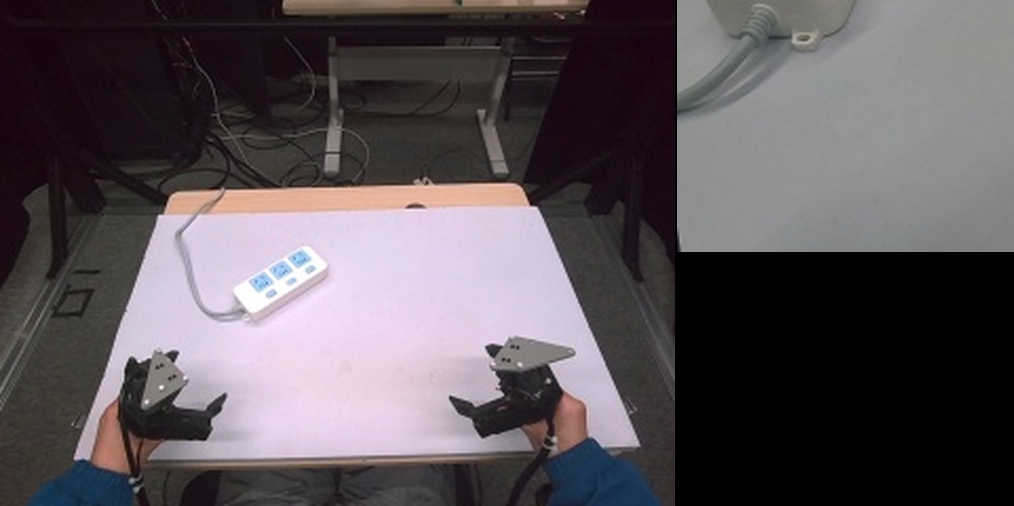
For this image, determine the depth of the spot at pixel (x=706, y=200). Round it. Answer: 19 centimeters
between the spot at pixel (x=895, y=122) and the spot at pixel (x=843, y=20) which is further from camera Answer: the spot at pixel (x=843, y=20)
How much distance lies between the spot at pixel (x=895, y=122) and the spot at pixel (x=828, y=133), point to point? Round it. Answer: 3 centimeters
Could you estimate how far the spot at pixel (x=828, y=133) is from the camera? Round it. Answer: 20 centimeters
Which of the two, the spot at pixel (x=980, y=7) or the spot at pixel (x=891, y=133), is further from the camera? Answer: the spot at pixel (x=980, y=7)
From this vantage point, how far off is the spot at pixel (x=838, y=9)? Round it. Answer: 23 centimeters
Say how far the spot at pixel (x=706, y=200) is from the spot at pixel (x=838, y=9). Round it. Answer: 11 centimeters
